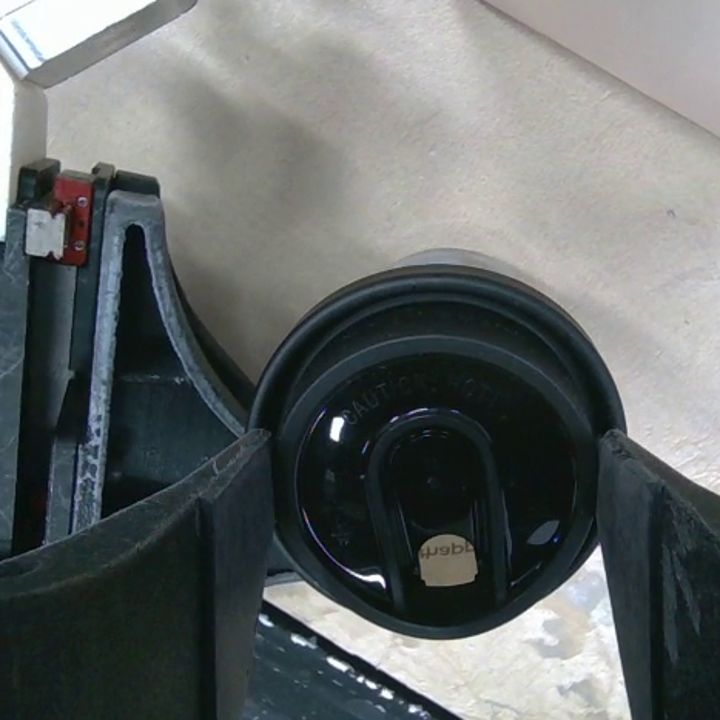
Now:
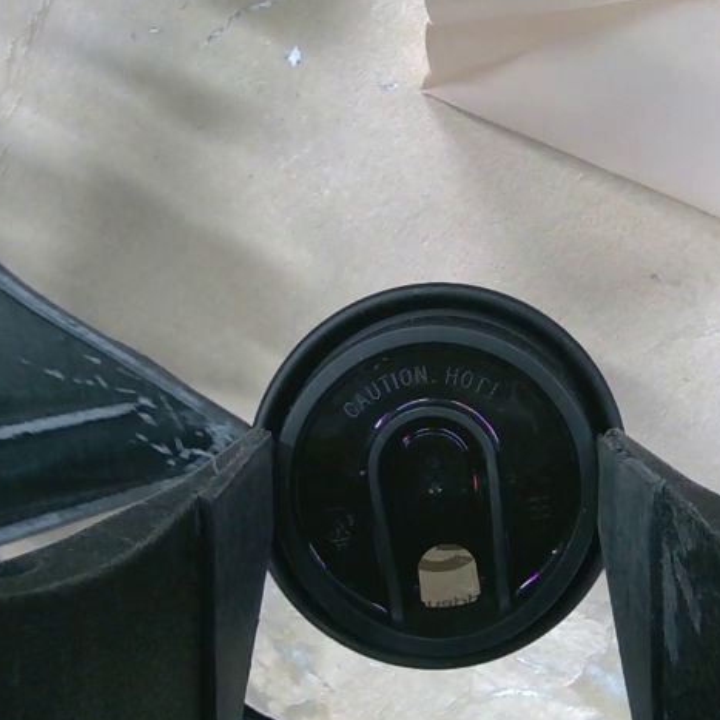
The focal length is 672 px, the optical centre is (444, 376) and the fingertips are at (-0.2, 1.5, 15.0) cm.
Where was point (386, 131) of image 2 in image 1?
[399, 20]
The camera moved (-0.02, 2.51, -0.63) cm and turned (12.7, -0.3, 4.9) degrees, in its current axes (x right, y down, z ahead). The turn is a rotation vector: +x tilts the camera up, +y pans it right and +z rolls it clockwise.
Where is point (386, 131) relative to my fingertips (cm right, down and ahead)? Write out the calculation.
In image 1: (399, 20)
Lens distortion: small
Corrected for the turn = (399, 20) rotated by (-12.7, 0.3, -4.9) degrees = (384, 198)
Parallax in y = 198 − 131 = 67 px
Pixels from centre = 198 − 376 = -178 px
Depth = (focal length × move down − pixels from centre × move ahead) / parallax = (672 × 2.51 − (-178) × (-0.63)) / 67 = (1686.72 − 112.14) / 67 = 1574.58 / 67 = 23.5 cm
Right of the camera = (x − centre x) × depth / focal length = (386 − 444) × 23.5 / 672 = -2.0 cm
Down from the camera = (y − centre y) × depth / focal length = (131 − 376) × 23.5 / 672 = -8.6 cm
From the fingertips = (right, down, depth) − fingertips = (-2.0, -8.6, 23.5) − (-0.2, 1.5, 15.0) = (-1.8, -10.1, 8.5) cm
Would the fingertips close on that exact spot? no
